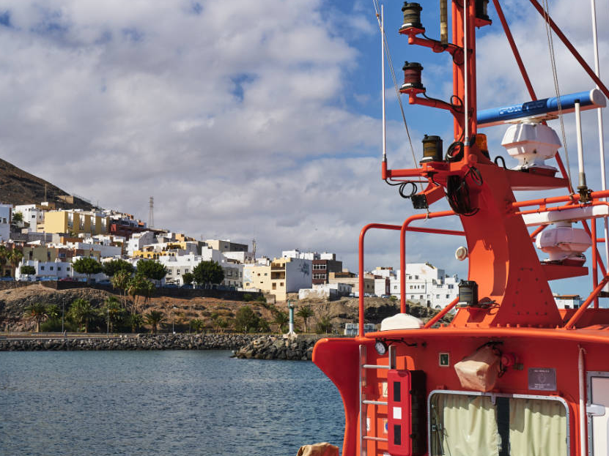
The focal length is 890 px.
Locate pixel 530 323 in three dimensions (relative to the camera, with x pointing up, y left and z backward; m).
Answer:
(-0.83, -1.95, -7.85)

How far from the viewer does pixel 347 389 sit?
8.85m

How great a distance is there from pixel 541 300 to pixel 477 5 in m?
2.79

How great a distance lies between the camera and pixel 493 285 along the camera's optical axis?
25.9 feet

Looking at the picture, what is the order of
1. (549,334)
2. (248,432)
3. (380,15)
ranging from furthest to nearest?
(248,432), (380,15), (549,334)

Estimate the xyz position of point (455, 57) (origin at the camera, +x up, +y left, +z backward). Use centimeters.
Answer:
(156, -137, -826)

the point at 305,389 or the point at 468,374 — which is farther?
the point at 305,389

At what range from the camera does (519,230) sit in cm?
797

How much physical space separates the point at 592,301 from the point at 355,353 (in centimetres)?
235

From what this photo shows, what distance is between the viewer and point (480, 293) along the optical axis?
798 centimetres

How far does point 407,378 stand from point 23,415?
5007cm

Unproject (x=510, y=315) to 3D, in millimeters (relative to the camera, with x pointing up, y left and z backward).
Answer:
(-757, -1758, -7755)

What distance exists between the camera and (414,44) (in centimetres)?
797

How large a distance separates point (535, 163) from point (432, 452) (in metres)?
2.81

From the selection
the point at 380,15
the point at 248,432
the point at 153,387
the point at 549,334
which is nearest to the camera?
the point at 549,334

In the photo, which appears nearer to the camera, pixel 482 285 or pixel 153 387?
pixel 482 285

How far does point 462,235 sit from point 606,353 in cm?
237

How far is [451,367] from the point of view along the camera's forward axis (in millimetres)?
8010

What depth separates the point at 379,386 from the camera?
8.68 m

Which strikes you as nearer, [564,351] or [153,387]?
[564,351]

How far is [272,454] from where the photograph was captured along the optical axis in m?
39.6

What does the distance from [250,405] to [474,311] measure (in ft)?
185

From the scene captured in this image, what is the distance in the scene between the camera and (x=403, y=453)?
26.5 feet
